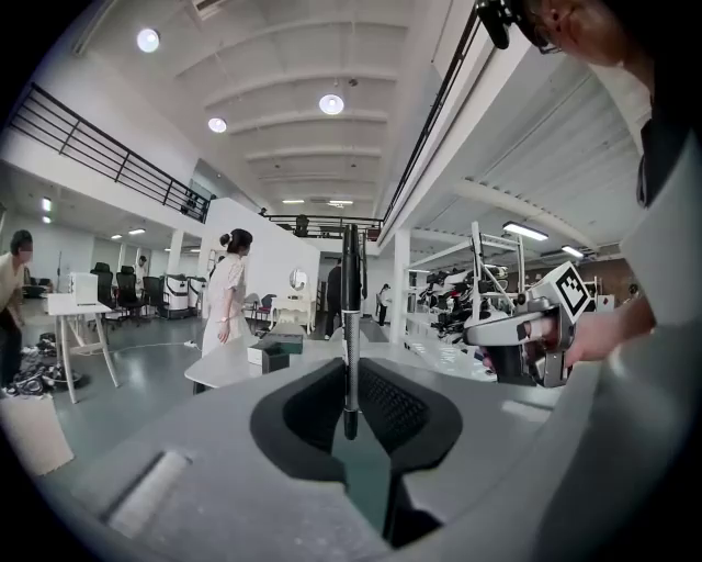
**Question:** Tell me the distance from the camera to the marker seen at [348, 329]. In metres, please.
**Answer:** 0.10 m

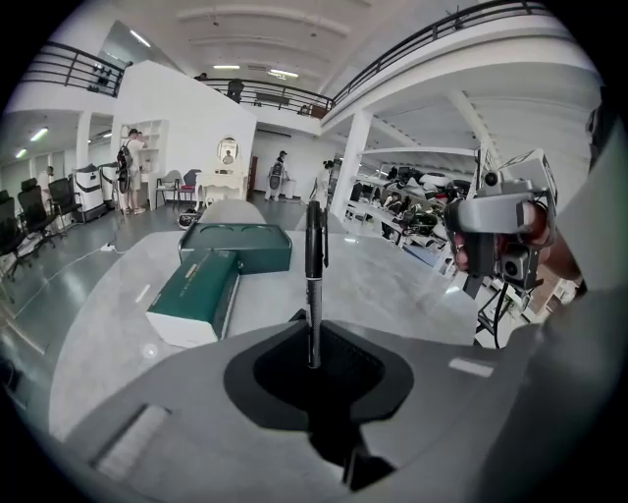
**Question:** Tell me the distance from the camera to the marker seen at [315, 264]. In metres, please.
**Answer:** 0.10 m

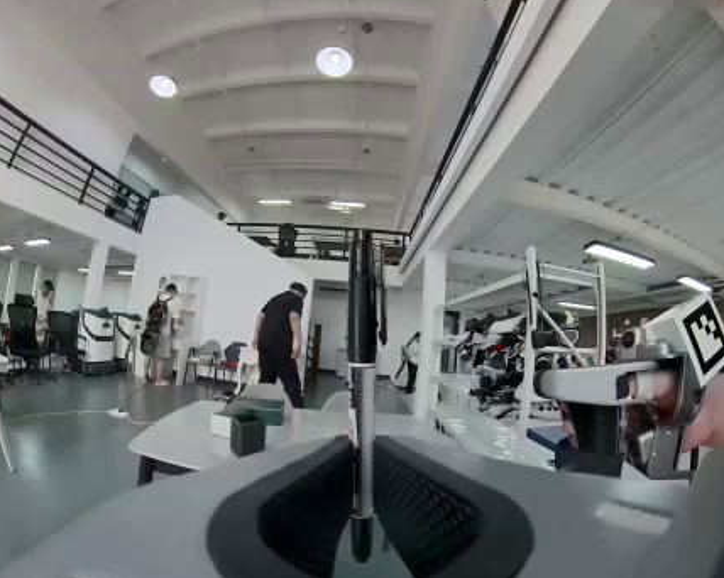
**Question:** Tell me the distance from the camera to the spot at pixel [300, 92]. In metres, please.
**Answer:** 5.12 m

